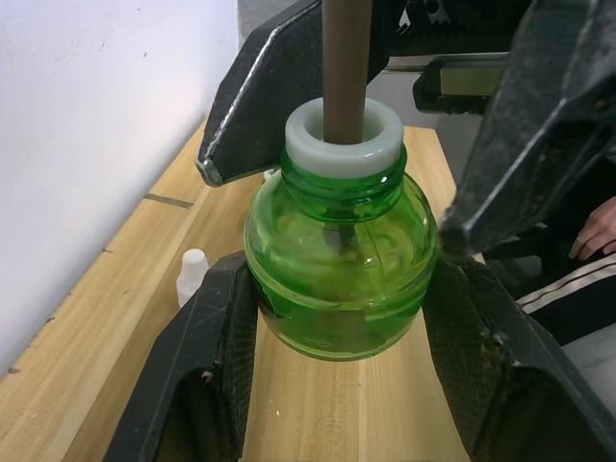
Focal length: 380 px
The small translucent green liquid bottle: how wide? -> 4 centimetres
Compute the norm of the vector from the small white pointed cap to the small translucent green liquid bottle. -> 17 centimetres
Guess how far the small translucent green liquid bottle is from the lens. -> 7 centimetres
